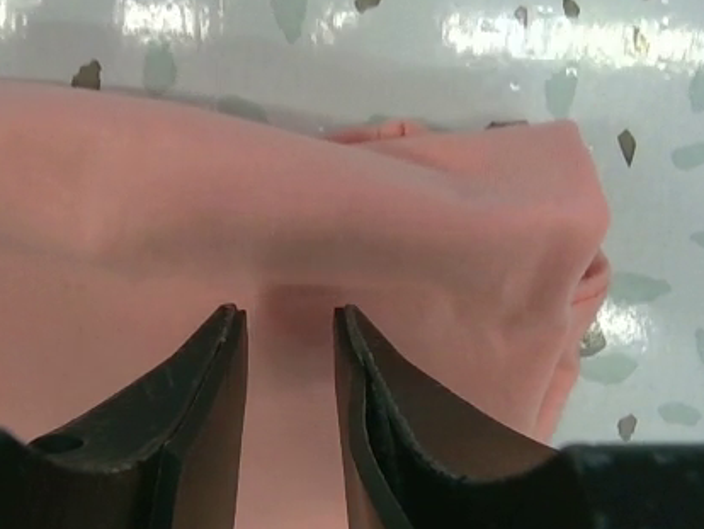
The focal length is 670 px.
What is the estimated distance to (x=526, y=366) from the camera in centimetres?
16.5

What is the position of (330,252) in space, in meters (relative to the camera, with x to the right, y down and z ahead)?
(-0.005, -0.003, 0.152)

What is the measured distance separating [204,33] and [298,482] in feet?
0.41

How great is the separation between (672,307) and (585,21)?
3.21 inches

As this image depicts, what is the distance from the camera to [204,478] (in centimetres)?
8.4

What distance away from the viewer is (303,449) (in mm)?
182

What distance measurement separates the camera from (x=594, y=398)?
0.661 feet

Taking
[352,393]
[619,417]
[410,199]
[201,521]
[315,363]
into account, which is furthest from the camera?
[619,417]

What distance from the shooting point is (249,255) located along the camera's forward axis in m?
0.15

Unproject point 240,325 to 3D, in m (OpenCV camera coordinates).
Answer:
(-0.022, 0.012, 0.131)

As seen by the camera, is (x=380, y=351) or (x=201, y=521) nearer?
(x=201, y=521)

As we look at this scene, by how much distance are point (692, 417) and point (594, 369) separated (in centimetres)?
3.2

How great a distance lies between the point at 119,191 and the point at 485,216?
80 millimetres

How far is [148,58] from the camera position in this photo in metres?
0.18

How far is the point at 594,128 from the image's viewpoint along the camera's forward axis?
17.9 cm

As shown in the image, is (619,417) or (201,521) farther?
(619,417)

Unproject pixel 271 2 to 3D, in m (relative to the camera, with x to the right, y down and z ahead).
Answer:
(-0.021, -0.069, 0.172)

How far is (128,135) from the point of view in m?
0.14

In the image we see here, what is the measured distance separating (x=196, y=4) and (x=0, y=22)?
0.06m

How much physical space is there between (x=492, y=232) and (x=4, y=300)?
0.411 feet

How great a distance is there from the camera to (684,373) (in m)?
0.20

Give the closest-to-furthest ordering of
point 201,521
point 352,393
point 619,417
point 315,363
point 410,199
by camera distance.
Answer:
point 201,521, point 352,393, point 410,199, point 315,363, point 619,417

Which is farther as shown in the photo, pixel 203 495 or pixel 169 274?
pixel 169 274
